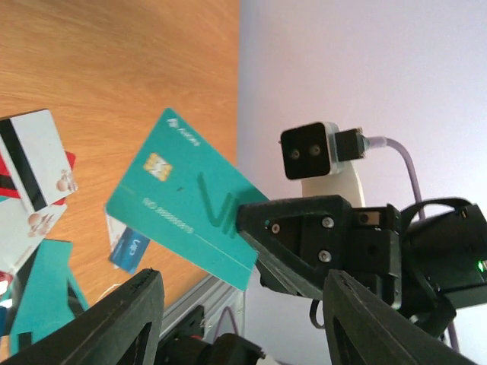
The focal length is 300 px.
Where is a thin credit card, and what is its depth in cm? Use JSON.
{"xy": [33, 153], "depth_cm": 27.0}
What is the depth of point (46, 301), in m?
0.293
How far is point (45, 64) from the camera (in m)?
0.274
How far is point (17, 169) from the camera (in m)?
0.259
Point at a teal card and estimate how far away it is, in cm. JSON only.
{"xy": [179, 194], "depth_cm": 12.9}
